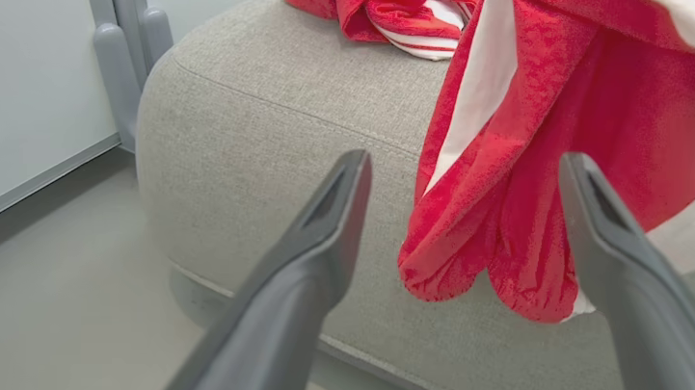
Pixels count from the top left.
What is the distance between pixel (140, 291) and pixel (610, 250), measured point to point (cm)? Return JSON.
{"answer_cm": 64.1}
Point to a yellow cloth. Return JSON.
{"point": null}
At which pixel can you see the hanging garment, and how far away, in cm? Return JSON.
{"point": [606, 50], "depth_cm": 16.6}
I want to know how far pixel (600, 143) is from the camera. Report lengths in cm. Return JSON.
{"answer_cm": 18.7}
